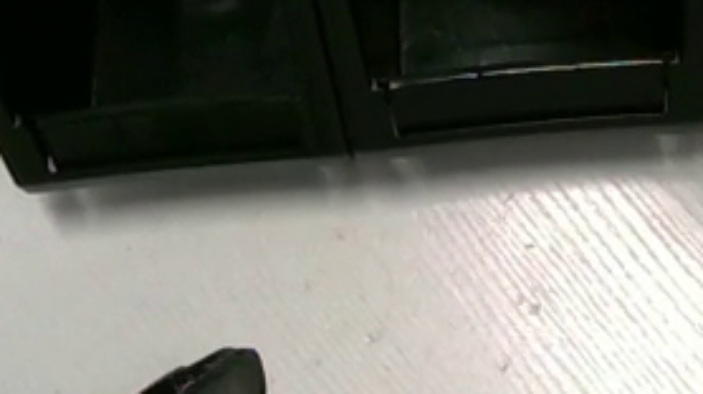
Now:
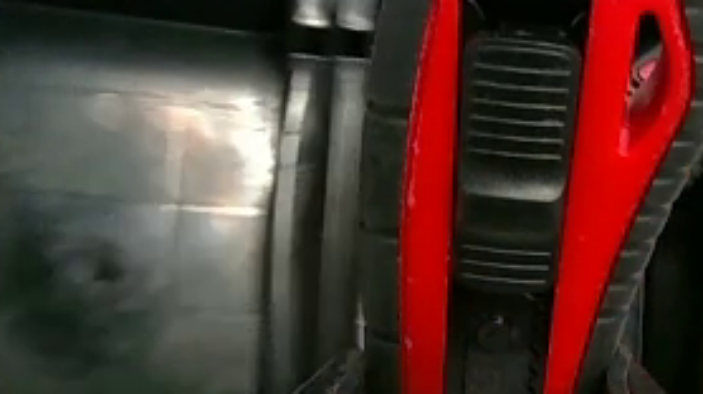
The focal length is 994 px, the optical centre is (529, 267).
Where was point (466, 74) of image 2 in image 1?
moved
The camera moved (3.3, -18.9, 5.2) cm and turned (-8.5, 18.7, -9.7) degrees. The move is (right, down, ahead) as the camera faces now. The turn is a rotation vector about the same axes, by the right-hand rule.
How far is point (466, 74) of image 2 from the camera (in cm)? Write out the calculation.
Match in image 1: it moved, so can't triangulate
Depth ≈ 11.0 cm
